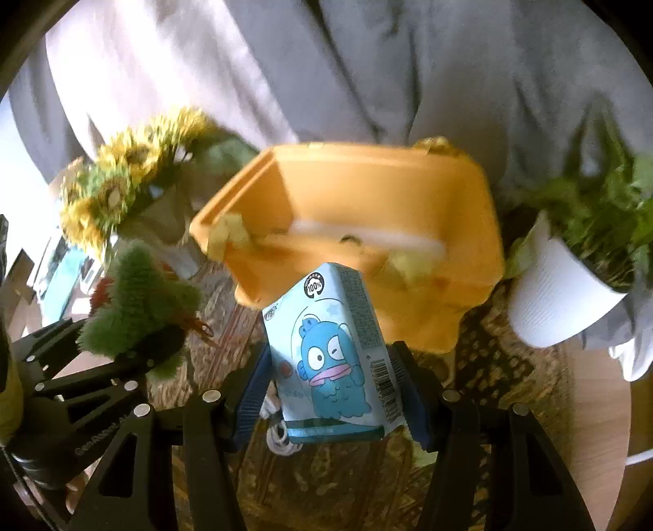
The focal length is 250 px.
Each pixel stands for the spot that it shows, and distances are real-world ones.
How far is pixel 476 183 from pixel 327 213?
229 millimetres

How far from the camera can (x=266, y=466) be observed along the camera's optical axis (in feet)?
0.69

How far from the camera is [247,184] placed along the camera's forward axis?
294 mm

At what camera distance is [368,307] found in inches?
4.15

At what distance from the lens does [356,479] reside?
0.641 ft

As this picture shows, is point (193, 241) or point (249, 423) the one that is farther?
point (193, 241)

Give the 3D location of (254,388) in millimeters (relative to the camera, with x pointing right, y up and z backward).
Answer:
(-28, -41, -86)

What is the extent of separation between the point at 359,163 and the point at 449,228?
6.00 inches

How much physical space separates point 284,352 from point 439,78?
262mm

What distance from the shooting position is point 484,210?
19.3 centimetres

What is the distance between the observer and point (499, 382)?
0.749 ft

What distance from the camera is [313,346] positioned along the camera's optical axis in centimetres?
9.9

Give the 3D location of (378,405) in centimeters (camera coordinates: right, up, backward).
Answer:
(1.7, -4.4, -7.9)

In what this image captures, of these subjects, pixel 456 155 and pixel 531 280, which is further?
pixel 456 155

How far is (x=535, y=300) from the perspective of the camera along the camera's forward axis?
205 mm

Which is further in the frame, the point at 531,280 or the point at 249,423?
the point at 531,280

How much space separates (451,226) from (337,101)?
0.720ft
